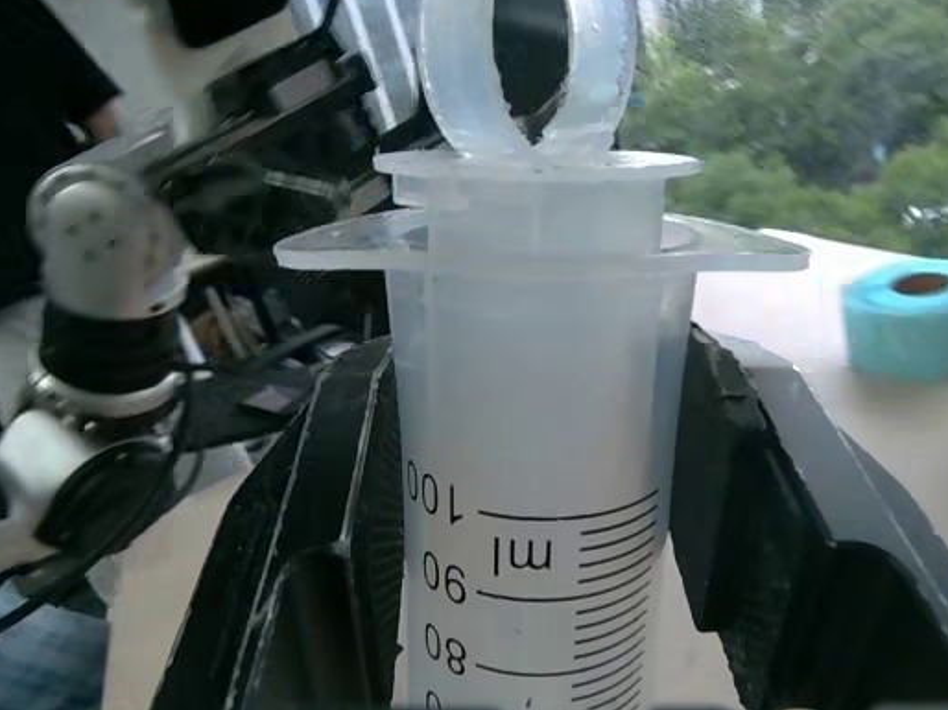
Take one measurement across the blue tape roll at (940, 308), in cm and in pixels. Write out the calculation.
Physical size ≈ 8.0 cm
Endpoints: (935, 382), (944, 261)
Size in pixels = √((944 − 935)² + (382 − 261)²) = 121 px
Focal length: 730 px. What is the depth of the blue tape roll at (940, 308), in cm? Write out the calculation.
Depth = focal length × physical size ÷ size in pixels = 730 × 8.0 ÷ 121 = 48.3 cm
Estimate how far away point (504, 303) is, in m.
0.074
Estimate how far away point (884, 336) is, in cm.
45.7
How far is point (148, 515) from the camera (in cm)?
35.1
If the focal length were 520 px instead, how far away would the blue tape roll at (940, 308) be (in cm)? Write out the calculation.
Depth = focal length × physical size ÷ size in pixels = 520 × 8.0 ÷ 121 = 34.4 cm
